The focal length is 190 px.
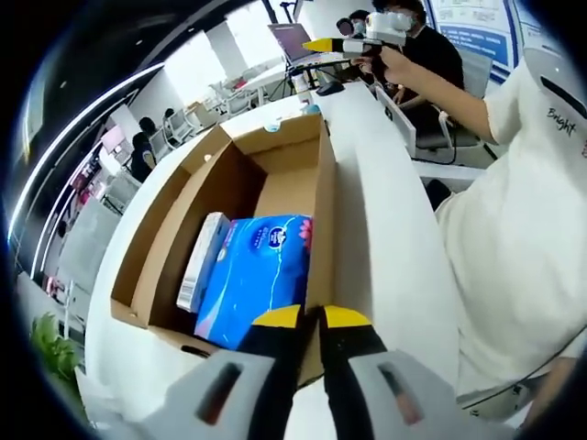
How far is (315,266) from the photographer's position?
131 mm

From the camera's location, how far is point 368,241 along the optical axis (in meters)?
0.206

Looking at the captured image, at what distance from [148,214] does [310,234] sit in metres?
0.293

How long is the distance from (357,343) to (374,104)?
1.695 ft

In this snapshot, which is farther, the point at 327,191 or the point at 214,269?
the point at 327,191

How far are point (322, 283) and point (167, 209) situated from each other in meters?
0.309

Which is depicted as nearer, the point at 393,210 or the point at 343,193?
the point at 393,210

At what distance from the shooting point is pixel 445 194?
0.286 m

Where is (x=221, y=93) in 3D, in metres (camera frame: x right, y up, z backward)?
(-1.300, 1.966, -2.228)

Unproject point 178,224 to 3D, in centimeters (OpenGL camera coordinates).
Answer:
(-15.3, -0.1, -19.2)

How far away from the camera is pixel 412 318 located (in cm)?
14.4

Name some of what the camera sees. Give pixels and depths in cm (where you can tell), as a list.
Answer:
- blue tissue pack (255, 276): 15.1 cm
- wall posters (468, 20)
- white carton (203, 261): 17.3 cm
- box (321, 197)

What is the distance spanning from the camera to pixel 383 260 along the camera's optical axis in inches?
7.37

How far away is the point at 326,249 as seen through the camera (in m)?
0.173

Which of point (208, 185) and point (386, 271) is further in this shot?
point (208, 185)

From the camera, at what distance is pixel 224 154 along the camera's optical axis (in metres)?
0.263

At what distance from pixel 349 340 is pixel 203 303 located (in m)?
0.147

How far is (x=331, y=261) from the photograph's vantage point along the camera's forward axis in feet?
0.603
